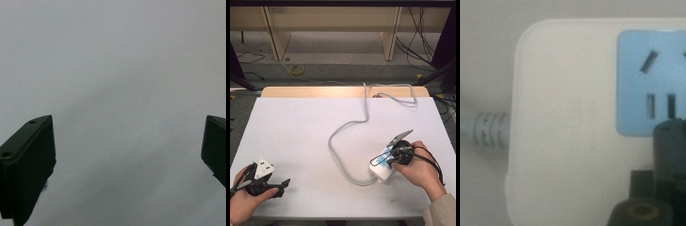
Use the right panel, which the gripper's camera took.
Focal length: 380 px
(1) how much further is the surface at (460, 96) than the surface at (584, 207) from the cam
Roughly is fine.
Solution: 46 millimetres
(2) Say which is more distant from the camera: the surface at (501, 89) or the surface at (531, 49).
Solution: the surface at (501, 89)
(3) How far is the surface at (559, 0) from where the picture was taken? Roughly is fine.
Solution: 159 millimetres
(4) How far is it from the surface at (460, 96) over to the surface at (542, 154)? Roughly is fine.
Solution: 56 millimetres
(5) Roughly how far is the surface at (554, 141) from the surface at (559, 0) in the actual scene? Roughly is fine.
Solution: 67 millimetres
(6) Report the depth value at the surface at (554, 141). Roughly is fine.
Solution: 119 millimetres
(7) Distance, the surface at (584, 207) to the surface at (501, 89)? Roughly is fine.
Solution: 65 millimetres
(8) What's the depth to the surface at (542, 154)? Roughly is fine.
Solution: 119 millimetres
